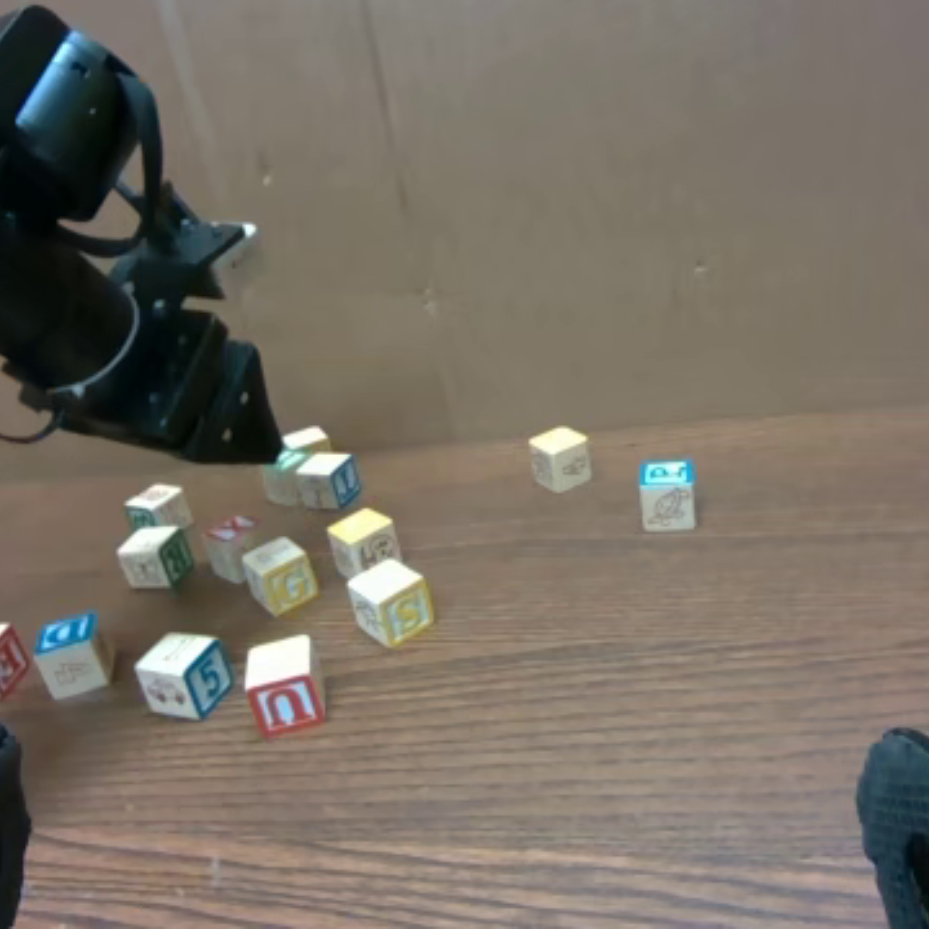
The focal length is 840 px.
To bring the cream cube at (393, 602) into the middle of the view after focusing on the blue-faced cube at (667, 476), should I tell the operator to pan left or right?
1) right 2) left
2
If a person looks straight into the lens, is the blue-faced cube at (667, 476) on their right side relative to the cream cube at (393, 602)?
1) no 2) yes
1
